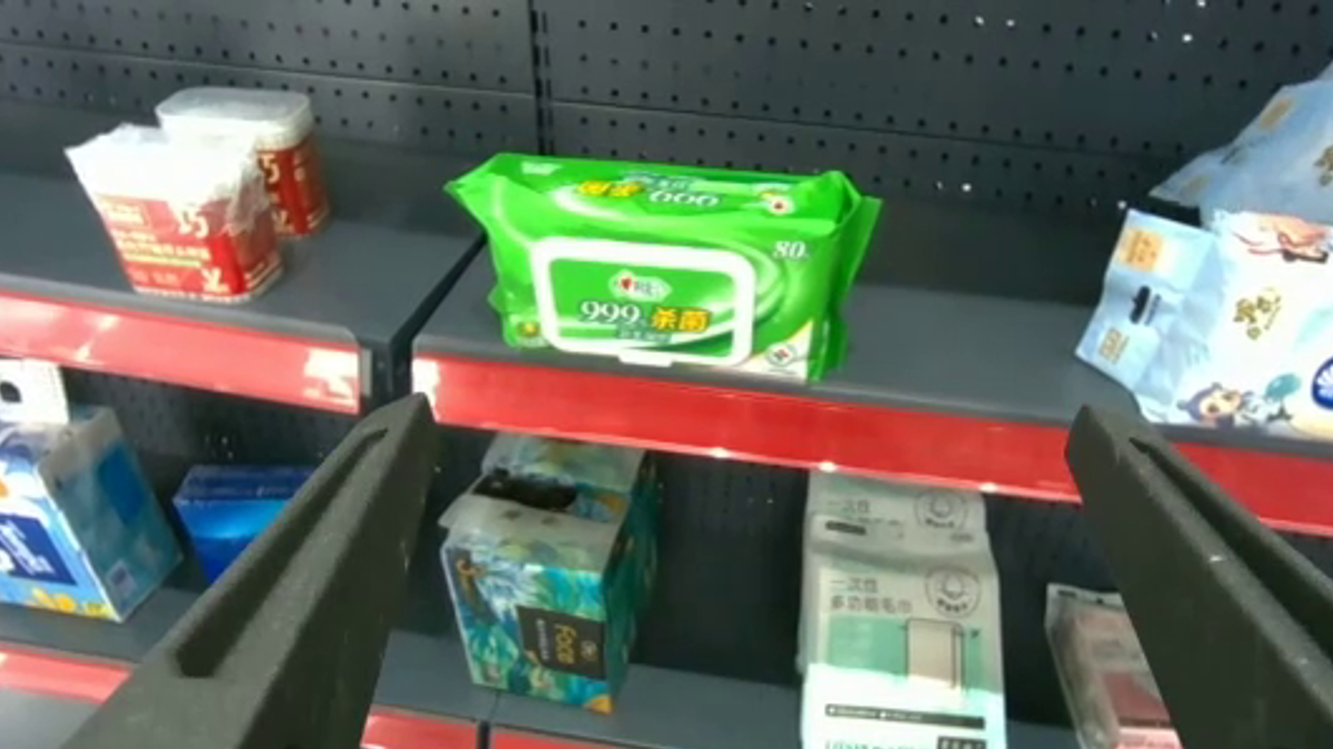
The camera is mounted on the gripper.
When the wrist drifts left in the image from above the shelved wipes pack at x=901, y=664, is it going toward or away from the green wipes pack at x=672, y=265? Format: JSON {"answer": "toward"}
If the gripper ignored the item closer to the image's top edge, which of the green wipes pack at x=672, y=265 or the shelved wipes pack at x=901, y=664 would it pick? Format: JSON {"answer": "the shelved wipes pack"}
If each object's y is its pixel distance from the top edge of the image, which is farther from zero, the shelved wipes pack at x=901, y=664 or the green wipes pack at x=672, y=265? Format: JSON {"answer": "the shelved wipes pack"}
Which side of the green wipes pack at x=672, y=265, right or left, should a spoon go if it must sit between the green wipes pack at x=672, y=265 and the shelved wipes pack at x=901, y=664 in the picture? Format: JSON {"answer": "right"}
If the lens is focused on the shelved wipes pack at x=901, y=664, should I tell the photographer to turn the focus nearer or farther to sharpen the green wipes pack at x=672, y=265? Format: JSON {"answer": "nearer"}
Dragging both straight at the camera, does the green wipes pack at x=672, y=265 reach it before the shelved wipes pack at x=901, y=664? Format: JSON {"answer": "yes"}
